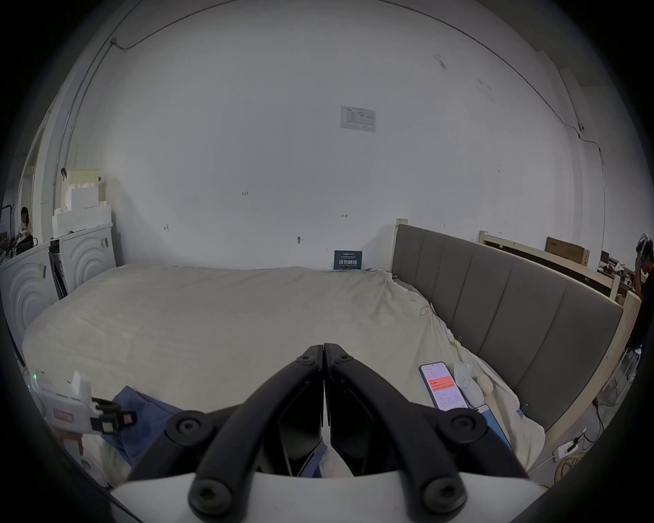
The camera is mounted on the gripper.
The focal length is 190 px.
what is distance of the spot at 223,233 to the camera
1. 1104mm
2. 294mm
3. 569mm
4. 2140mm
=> 1.
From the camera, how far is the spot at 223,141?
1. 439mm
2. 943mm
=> 2.
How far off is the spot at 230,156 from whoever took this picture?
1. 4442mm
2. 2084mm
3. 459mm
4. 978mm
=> 4.
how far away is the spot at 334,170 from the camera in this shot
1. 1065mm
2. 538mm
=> 1.
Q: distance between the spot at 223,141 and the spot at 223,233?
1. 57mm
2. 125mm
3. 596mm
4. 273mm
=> 3.
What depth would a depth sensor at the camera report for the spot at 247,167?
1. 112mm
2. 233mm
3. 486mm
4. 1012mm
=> 4.
